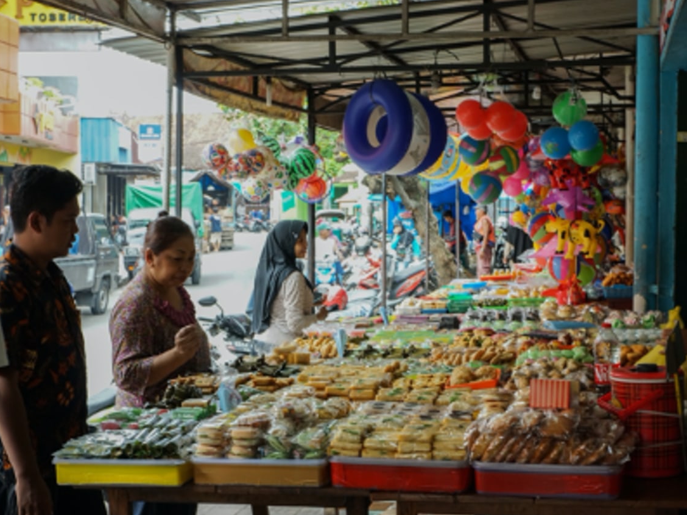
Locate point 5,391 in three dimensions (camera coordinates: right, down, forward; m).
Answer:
(-1.08, 0.43, 2.85)

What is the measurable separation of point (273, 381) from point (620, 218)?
31.8 feet

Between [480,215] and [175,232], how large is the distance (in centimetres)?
1519

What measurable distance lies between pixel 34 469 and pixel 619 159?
9.70m

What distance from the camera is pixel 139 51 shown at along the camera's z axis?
7.67 metres

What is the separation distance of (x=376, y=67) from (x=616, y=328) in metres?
3.34

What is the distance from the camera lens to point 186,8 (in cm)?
682

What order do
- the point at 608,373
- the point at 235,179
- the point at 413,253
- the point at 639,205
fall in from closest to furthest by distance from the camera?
the point at 608,373 < the point at 639,205 < the point at 235,179 < the point at 413,253

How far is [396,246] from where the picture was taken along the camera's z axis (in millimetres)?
21139

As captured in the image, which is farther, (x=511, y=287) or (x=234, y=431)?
(x=511, y=287)

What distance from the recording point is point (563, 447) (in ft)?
9.28

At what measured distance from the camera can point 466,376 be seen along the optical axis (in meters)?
4.17

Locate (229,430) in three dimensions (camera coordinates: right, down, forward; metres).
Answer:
(-0.40, 0.61, 3.11)

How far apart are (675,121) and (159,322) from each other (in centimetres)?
372

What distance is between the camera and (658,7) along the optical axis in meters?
5.78

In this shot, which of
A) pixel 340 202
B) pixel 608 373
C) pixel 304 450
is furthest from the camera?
pixel 340 202

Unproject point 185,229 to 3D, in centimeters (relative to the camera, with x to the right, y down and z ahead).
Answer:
(-70, -12, 396)

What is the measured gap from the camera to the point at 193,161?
42.4 metres

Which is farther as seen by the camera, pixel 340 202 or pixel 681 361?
pixel 340 202

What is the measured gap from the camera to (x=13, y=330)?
3006 mm

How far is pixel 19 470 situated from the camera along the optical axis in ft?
9.48

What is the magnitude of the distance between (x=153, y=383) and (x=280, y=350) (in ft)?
5.10

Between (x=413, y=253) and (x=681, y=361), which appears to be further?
(x=413, y=253)
